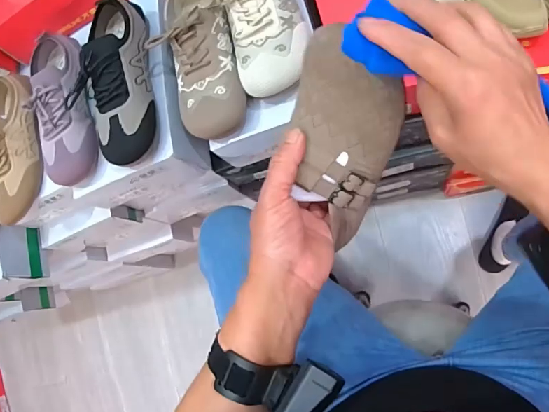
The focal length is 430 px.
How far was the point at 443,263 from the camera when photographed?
91.8 cm

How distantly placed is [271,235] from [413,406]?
316 millimetres

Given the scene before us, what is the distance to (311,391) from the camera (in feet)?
0.980

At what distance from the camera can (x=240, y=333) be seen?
0.311 m

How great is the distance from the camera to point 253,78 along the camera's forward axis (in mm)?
482

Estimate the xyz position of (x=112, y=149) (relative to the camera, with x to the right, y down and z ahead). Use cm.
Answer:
(-19.0, -6.9, 47.6)

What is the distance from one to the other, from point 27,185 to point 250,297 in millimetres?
408

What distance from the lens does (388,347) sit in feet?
1.470

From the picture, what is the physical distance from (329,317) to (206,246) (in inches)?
8.89

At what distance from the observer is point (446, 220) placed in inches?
36.68

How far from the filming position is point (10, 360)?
1.192 meters

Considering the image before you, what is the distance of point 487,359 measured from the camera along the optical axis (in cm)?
37.5

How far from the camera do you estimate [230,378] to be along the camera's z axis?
30.4 centimetres

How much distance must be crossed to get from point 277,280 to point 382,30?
187mm

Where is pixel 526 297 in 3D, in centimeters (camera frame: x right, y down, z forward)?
(29.5, 10.1, 43.7)

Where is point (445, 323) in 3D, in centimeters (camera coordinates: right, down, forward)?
(21.1, 14.4, 49.1)
